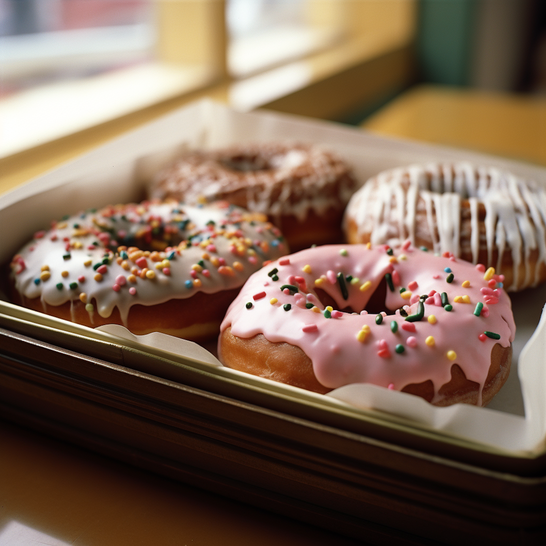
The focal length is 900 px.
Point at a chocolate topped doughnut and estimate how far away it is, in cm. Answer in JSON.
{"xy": [267, 186], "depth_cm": 41.1}
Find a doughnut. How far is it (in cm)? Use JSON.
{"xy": [373, 323], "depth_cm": 29.2}
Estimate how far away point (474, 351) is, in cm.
28.9
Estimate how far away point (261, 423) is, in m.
0.259
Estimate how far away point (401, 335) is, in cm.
28.7
